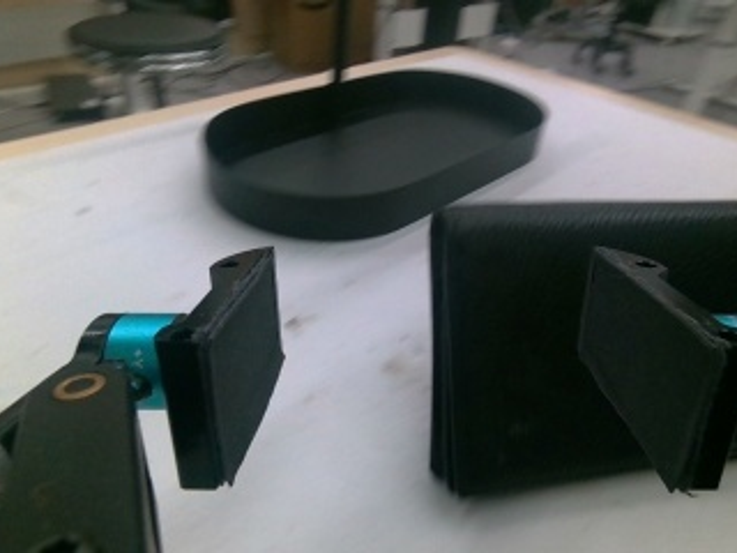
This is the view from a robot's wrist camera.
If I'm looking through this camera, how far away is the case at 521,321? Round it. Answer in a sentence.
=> In camera coordinates, the case at 521,321 has a depth of 6 inches.
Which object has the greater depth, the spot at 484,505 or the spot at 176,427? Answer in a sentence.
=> Comparing the spot at 176,427 and the spot at 484,505, the more distant object is the spot at 484,505.
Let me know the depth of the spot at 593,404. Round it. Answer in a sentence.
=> The range from the camera to the spot at 593,404 is 6 inches.
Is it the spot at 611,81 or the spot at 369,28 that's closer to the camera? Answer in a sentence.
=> Between the spot at 611,81 and the spot at 369,28, the one more in the foreground is the spot at 369,28.
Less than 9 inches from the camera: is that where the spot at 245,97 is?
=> no
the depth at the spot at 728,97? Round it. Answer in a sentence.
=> The spot at 728,97 has a depth from the camera of 108 inches.
